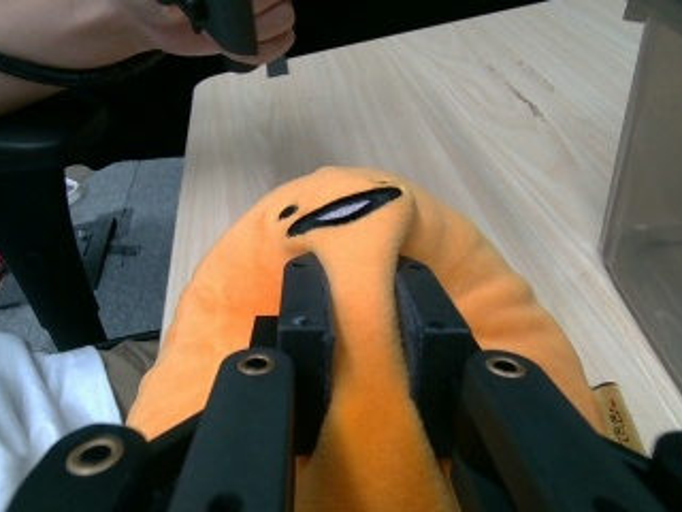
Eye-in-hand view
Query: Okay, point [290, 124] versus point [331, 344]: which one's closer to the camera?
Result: point [331, 344]
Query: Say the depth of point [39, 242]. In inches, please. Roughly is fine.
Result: 15
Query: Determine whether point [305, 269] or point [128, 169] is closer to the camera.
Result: point [305, 269]
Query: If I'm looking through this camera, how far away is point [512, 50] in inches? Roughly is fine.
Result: 17
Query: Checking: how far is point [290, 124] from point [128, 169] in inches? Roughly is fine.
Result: 60
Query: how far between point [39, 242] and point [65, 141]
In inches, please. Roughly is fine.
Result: 5
